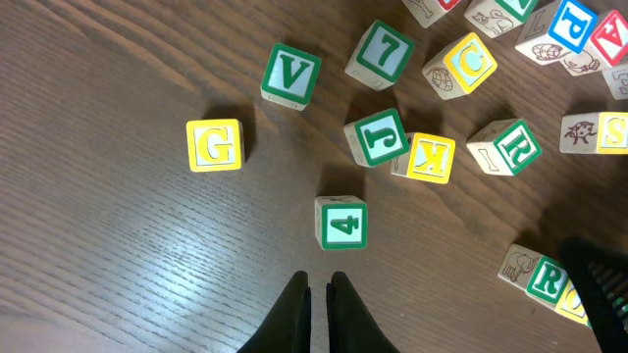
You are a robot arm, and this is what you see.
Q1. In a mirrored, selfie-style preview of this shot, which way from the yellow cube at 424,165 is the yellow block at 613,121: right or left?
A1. left

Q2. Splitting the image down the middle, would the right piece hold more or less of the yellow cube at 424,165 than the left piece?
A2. more

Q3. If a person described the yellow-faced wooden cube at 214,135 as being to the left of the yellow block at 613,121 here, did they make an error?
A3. no

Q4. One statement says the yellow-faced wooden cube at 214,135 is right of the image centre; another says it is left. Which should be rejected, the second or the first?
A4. the first

